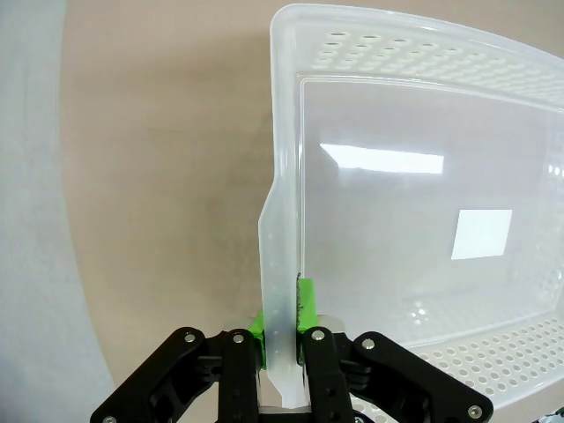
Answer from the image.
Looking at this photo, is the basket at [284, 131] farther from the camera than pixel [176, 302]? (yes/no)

no

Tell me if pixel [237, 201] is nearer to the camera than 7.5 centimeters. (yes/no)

no

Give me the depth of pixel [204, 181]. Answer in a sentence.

The depth of pixel [204, 181] is 18.0 centimeters.

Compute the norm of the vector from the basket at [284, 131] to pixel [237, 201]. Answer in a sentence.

Between the basket at [284, 131] and pixel [237, 201], the distance is 8.2 centimeters.

